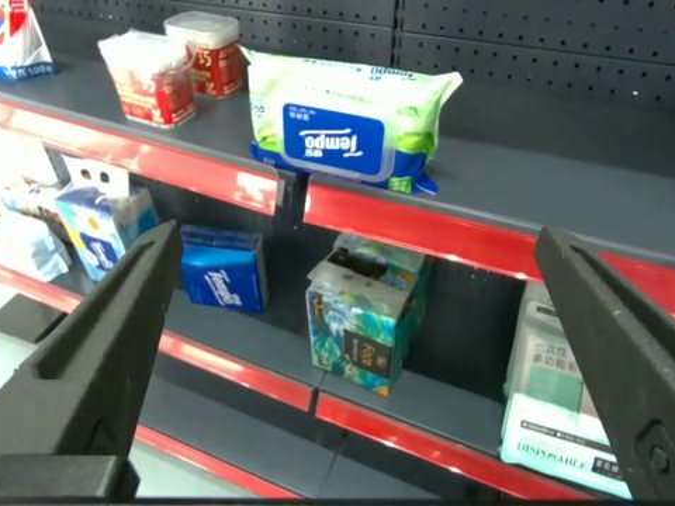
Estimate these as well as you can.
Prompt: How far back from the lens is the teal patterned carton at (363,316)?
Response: roughly 592 millimeters

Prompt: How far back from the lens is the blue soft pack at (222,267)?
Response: roughly 724 millimeters

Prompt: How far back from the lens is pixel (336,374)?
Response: roughly 705 millimeters

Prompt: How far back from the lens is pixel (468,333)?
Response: roughly 784 millimeters

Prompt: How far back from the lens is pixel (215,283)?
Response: roughly 749 millimeters

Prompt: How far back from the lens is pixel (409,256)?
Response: roughly 650 millimeters

